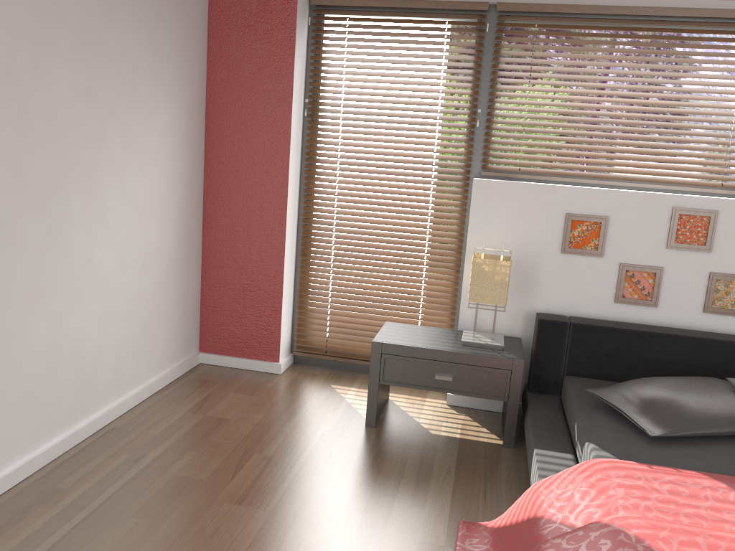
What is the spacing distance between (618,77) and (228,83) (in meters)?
2.05

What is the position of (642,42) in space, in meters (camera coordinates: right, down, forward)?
(1.39, -1.17, 3.21)

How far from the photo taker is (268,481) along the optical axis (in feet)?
8.14

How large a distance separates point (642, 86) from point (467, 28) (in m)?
0.94

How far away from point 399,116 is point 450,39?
0.49 m

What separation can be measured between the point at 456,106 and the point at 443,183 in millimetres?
413

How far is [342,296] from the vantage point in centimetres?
373

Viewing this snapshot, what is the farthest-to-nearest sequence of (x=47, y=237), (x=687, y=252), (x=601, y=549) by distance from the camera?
(x=687, y=252) > (x=47, y=237) > (x=601, y=549)

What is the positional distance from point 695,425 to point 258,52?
8.95ft

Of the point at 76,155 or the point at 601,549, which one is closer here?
the point at 601,549

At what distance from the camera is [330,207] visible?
143 inches

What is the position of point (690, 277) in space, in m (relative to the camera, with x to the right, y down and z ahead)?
(1.56, 0.01, 3.07)

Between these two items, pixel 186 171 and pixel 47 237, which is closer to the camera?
pixel 47 237

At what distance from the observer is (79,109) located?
8.11ft

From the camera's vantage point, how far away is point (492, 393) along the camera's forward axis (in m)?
2.91

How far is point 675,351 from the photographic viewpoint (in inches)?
117

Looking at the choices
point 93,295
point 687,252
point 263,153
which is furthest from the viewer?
point 263,153

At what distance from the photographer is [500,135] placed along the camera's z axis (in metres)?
3.41

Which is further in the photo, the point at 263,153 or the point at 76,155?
the point at 263,153

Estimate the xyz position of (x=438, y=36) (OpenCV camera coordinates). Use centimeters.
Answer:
(38, -127, 338)

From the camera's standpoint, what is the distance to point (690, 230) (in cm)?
304

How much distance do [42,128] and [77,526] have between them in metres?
1.38

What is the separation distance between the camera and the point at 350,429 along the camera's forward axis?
301 centimetres
